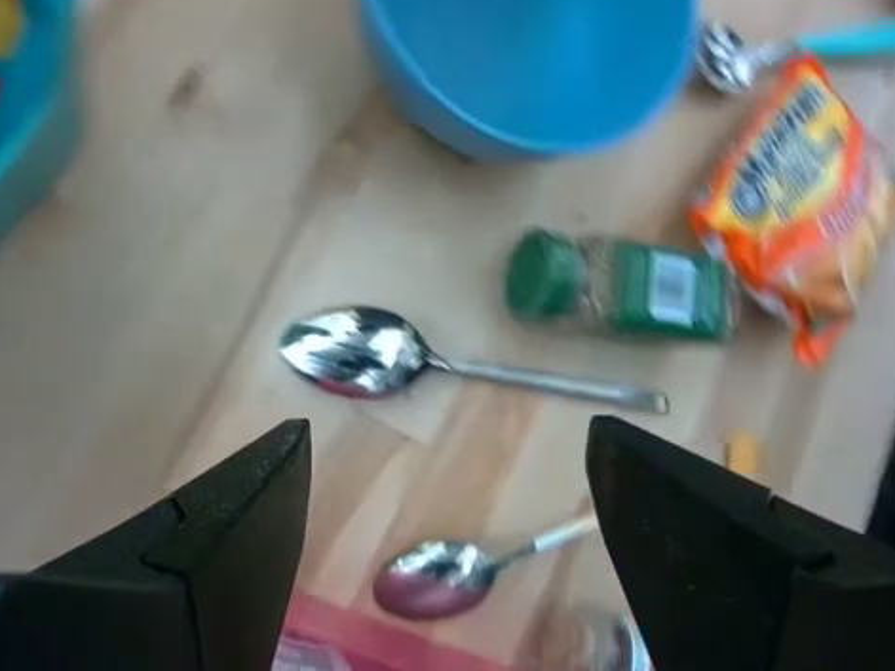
From fingertips to the metal spoon at x=356, y=348, what's the distance? No need to be exact. Write numbers in words.

Seventeen centimetres

55 centimetres forward along the gripper axis — would that still leave it short of the steel spoon at x=730, y=63? Return a boolean.

False

What is the forward (approach-axis) distance from the jaw tips to the blue bowl at x=529, y=71? No need to be exact. Write numbers in words.

Twenty-three centimetres

